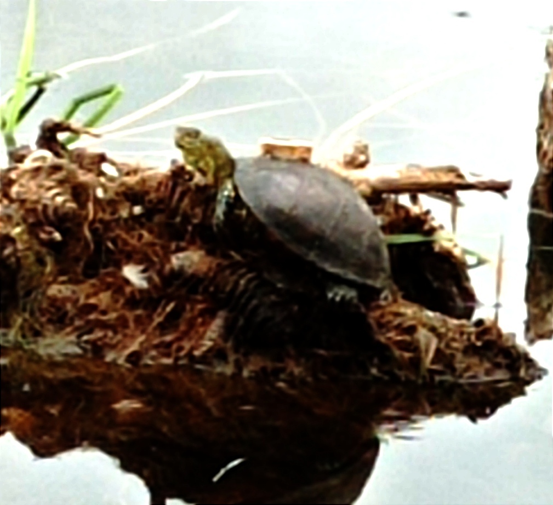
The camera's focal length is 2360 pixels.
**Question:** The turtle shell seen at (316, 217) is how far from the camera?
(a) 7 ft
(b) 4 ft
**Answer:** a

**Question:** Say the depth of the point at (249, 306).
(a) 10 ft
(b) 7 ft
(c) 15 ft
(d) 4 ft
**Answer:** b

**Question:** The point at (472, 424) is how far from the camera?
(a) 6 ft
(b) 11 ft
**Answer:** a

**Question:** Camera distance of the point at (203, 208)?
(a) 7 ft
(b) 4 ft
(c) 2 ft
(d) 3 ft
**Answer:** a

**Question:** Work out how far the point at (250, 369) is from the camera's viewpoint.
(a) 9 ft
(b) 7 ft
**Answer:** b

